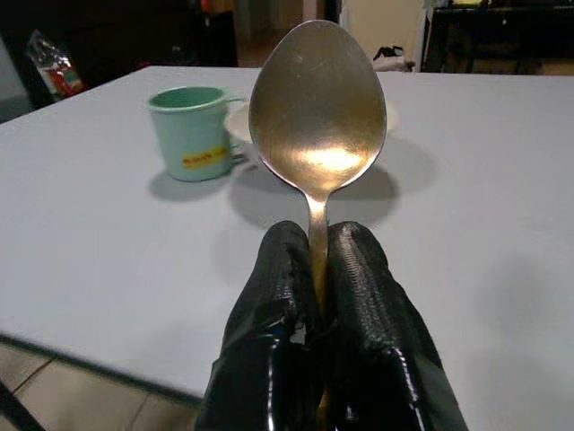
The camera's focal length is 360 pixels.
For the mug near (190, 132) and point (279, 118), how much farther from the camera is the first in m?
0.237 metres
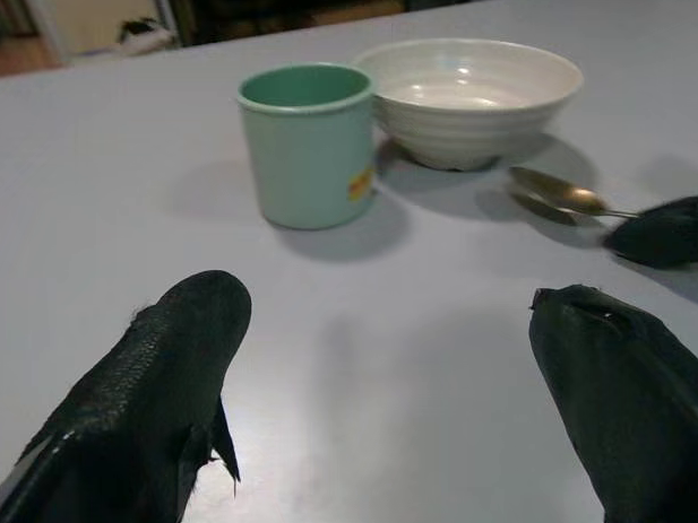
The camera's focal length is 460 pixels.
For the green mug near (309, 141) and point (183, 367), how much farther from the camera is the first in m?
0.195 metres
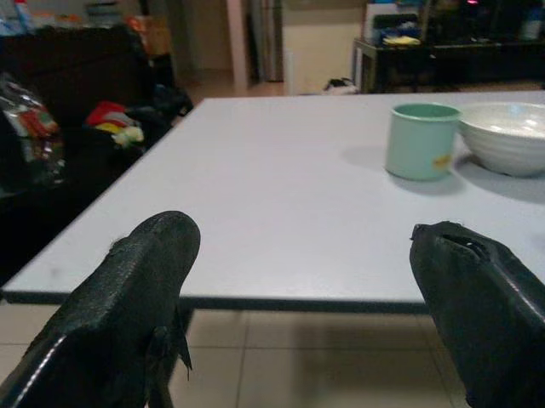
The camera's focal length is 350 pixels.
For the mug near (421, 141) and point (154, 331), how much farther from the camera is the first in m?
0.326 metres
